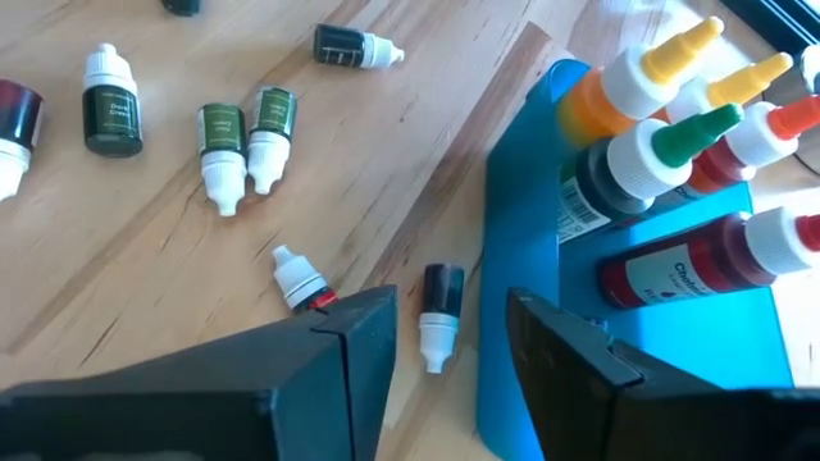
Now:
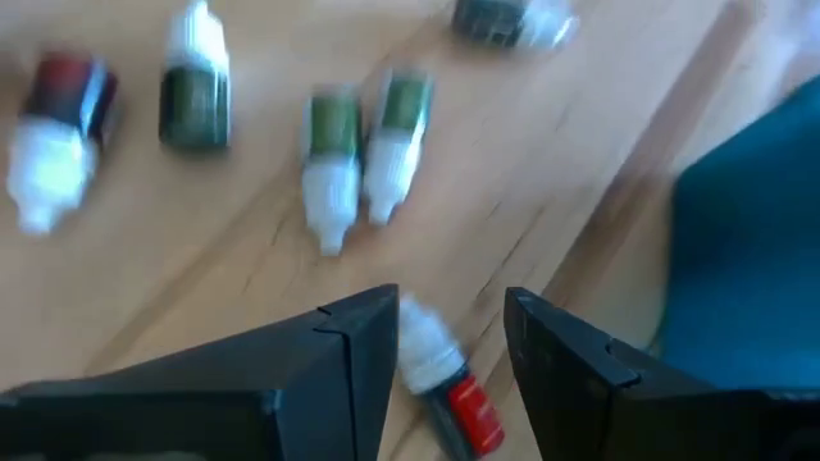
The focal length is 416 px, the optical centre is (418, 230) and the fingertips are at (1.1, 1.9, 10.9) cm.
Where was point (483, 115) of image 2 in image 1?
[340, 118]
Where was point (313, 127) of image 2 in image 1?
[206, 129]
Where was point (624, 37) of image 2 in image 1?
[447, 57]
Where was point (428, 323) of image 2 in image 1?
[300, 260]
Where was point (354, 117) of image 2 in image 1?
[238, 121]
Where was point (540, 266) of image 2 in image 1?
[389, 221]
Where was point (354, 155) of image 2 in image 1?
[239, 148]
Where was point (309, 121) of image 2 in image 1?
[203, 124]
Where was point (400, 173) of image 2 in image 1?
[274, 158]
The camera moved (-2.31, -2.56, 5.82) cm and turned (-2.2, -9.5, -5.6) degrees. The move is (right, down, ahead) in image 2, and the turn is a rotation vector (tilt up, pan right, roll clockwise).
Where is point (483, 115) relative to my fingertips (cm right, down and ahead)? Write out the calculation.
In image 1: (340, 118)
Lens distortion: small
Without the rotation = (340, 118) rotated by (2.2, 9.5, 5.6) degrees = (421, 99)
Shift in x = 421 − 483 = -62 px
Pixels from centre = 421 − 418 = 3 px
Depth = (focal length × move right − pixels from centre × move ahead) ÷ shift = (416 × (-2.31) − 3 × 5.82) ÷ (-62) = (-960.96 − 17.46) ÷ (-62) = -978.42 ÷ (-62) = 15.8 cm
Right of the camera = (x − centre x) × depth ÷ focal length = (483 − 418) × 15.8 ÷ 416 = 2.5 cm
Down from the camera = (y − centre y) × depth ÷ focal length = (115 − 230) × 15.8 ÷ 416 = -4.4 cm
Offset = (right, down, depth) − fingertips = (2.5, -4.4, 15.8) − (1.1, 1.9, 10.9) = (1.4, -6.3, 4.9) cm
Would closing now pinch that exact spot? no
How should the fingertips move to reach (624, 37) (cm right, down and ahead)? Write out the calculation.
In image 1: (447, 57)
Lens distortion: small
Without the rotation = (447, 57) rotated by (2.2, 9.5, 5.6) degrees = (537, 40)
Shift in x = 537 − 624 = -87 px
Pixels from centre = 537 − 418 = 119 px
Depth = (focal length × move right − pixels from centre × move ahead) ÷ shift = (416 × (-2.31) − 119 × 5.82) ÷ (-87) = (-960.96 − 692.58) ÷ (-87) = -1653.54 ÷ (-87) = 19.0 cm
Right of the camera = (x − centre x) × depth ÷ focal length = (624 − 418) × 19.0 ÷ 416 = 9.4 cm
Down from the camera = (y − centre y) × depth ÷ focal length = (37 − 230) × 19.0 ÷ 416 = -8.8 cm
Offset = (right, down, depth) − fingertips = (9.4, -8.8, 19.0) − (1.1, 1.9, 10.9) = (8.3, -10.7, 8.1) cm
Would closing now pinch that exact spot? no
